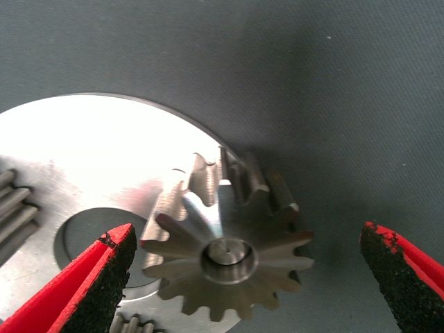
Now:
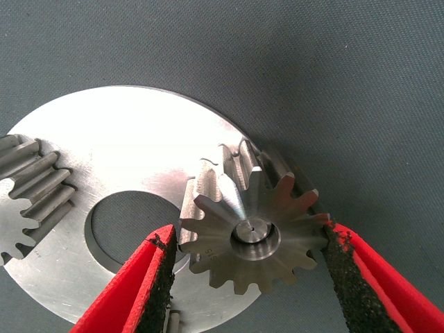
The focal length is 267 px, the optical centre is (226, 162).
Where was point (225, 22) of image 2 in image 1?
[190, 17]
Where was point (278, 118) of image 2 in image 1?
[257, 122]
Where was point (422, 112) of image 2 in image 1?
[419, 108]
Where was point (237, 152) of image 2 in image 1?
[213, 160]
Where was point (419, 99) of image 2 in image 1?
[414, 93]
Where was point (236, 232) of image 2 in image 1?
[208, 253]
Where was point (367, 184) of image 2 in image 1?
[360, 188]
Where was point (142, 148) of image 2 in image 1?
[107, 161]
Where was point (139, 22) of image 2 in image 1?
[93, 21]
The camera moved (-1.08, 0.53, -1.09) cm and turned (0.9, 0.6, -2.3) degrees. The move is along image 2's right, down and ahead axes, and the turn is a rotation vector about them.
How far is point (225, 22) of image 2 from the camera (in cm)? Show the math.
Match in image 1: (190, 17)
Lens distortion: small
Without the rotation = (190, 17) rotated by (-0.9, -0.6, 2.3) degrees = (193, 21)
Parallax in x = 193 − 225 = -32 px
Pixels from centre = 193 − 226 = -33 px
Depth = (focal length × move right − pixels from centre × move ahead) ÷ parallax = (267 × (-1.08) − (-33) × (-1.09)) ÷ (-32) = (-288.36 − 35.97) ÷ (-32) = -324.33 ÷ (-32) = 10.1 cm
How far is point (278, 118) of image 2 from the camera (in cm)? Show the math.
Match in image 1: (257, 122)
Lens distortion: small
Without the rotation = (257, 122) rotated by (-0.9, -0.6, 2.3) degrees = (256, 128)
Parallax in x = 256 − 278 = -22 px
Pixels from centre = 256 − 226 = 30 px
Depth = (focal length × move right − pixels from centre × move ahead) ÷ parallax = (267 × (-1.08) − 30 × (-1.09)) ÷ (-22) = (-288.36 − (-32.7)) ÷ (-22) = -255.66 ÷ (-22) = 11.6 cm
